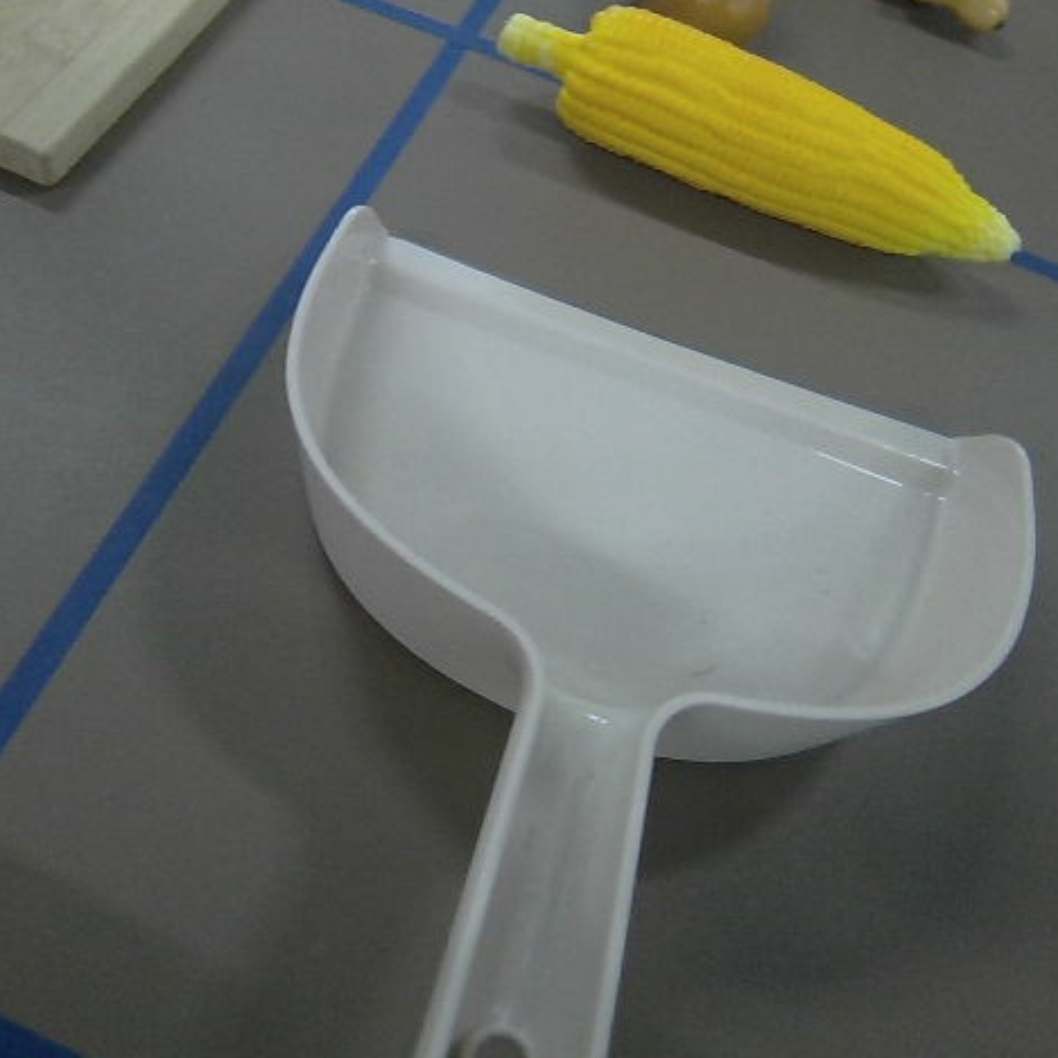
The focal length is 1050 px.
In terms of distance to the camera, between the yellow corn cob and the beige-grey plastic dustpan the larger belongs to the yellow corn cob.
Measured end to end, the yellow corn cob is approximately 21.0 centimetres.
